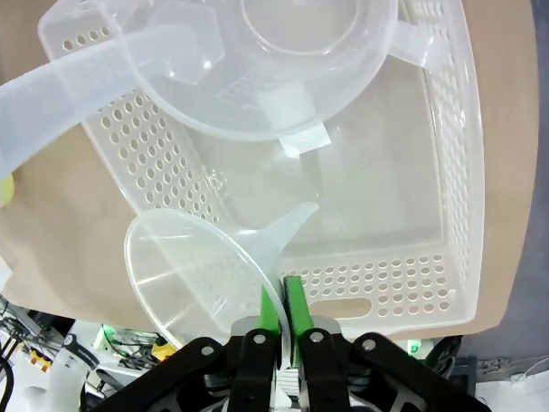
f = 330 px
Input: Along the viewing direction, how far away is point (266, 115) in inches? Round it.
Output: approximately 5 in
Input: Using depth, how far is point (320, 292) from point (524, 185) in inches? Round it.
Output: approximately 8 in
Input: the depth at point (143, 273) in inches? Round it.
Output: approximately 7 in
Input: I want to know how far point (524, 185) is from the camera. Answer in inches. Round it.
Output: approximately 8 in
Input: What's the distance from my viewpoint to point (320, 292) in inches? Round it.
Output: approximately 11 in
